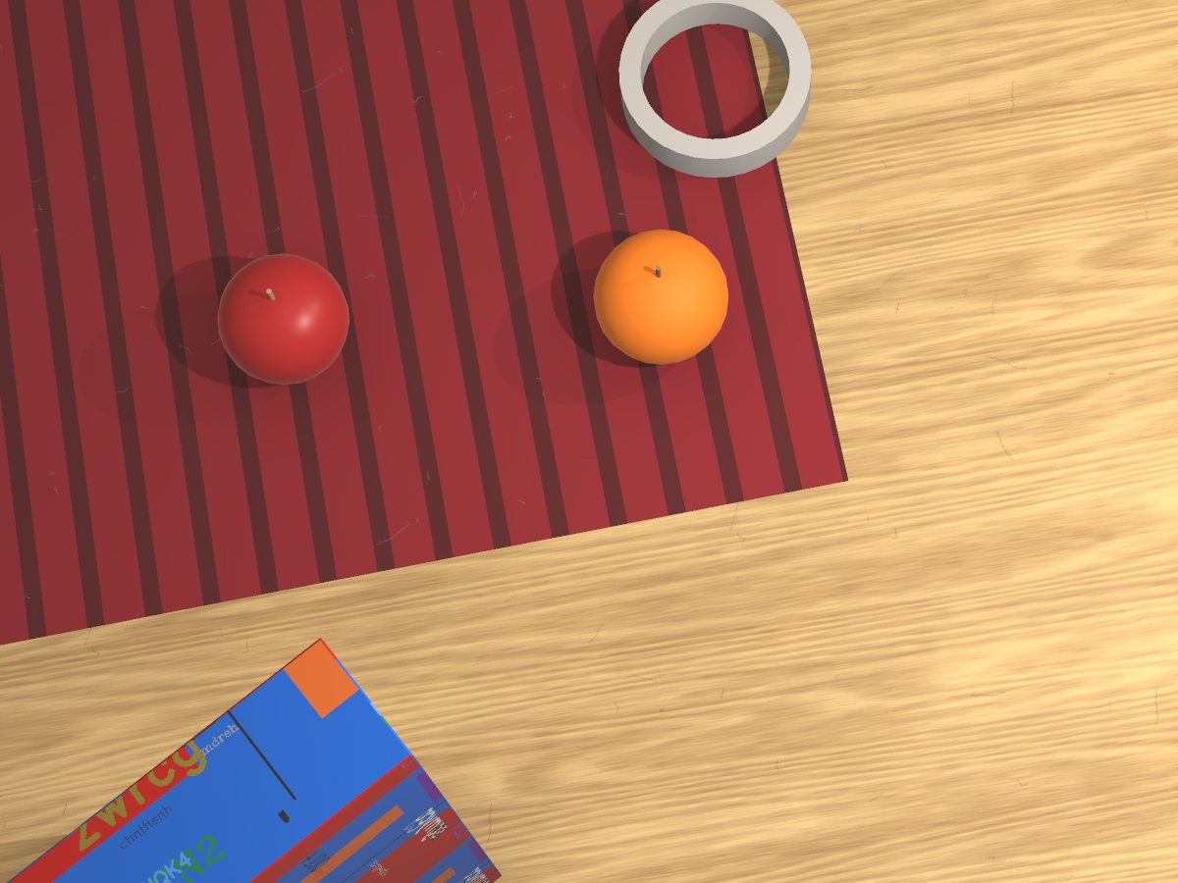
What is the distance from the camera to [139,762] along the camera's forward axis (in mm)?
1234

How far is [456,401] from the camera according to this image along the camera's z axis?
1277 millimetres

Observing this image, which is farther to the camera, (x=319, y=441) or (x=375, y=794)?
(x=319, y=441)

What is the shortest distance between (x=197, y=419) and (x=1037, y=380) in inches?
16.54

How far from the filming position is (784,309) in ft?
4.20

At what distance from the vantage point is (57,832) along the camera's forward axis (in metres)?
1.23

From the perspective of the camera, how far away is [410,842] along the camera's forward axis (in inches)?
39.68

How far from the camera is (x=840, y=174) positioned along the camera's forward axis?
130.1 centimetres

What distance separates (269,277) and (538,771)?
273 millimetres

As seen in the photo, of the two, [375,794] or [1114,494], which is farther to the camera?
[1114,494]

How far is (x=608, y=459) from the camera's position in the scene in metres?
1.26

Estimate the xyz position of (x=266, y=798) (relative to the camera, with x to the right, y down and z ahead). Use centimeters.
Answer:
(-11.3, 12.5, 89.3)

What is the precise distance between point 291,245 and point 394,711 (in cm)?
25.0

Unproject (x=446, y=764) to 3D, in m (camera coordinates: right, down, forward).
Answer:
(-0.069, 0.155, 1.224)

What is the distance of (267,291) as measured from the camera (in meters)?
1.23

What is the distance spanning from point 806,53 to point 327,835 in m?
0.56

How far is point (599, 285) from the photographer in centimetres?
124.3

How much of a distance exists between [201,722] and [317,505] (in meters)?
0.12

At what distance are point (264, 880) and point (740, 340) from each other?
47.4 centimetres

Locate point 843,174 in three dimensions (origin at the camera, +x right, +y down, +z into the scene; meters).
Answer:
(0.130, -0.137, 1.301)
